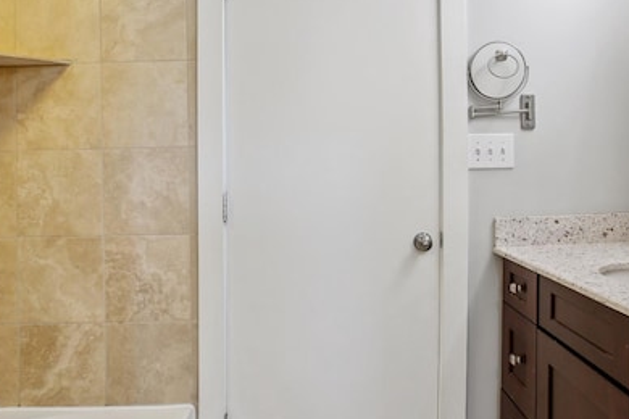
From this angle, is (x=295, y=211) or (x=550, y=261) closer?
(x=550, y=261)

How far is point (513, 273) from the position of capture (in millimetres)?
1483

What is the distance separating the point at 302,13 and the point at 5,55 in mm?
966

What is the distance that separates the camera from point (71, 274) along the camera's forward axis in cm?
164

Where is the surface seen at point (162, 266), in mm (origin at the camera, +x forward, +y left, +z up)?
(1626, 543, -200)

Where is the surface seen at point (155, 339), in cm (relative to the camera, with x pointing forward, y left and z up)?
(164, 57, -46)

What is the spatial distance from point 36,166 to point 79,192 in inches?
7.0

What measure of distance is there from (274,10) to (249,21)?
0.10 metres

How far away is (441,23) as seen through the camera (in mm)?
1507

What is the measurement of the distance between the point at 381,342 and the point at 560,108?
1.08 metres

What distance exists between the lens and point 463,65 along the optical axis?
1.51 metres

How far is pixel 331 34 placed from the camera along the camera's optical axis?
5.03ft

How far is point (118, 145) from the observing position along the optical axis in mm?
1594

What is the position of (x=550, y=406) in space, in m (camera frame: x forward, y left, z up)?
(1.26, -0.68, -0.56)

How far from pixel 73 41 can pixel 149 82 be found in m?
0.31

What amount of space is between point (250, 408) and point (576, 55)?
5.74 ft

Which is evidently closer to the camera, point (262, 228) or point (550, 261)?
point (550, 261)

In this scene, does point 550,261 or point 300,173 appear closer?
point 550,261

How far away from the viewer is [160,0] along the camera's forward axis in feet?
5.10

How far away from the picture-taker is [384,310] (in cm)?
160

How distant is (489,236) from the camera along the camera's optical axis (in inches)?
62.8
